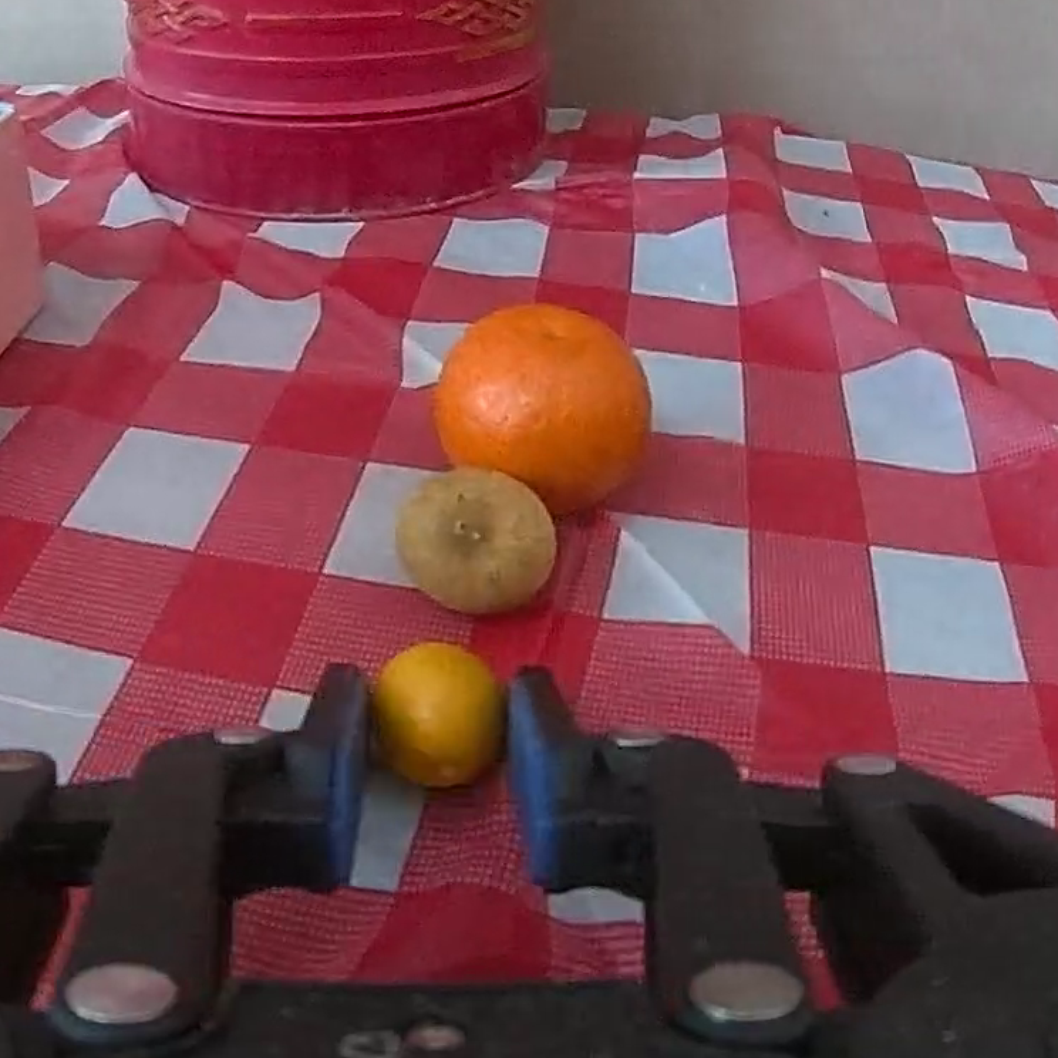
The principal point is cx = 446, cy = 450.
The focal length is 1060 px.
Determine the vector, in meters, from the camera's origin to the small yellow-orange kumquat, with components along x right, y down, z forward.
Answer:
(0.000, 0.038, 0.146)
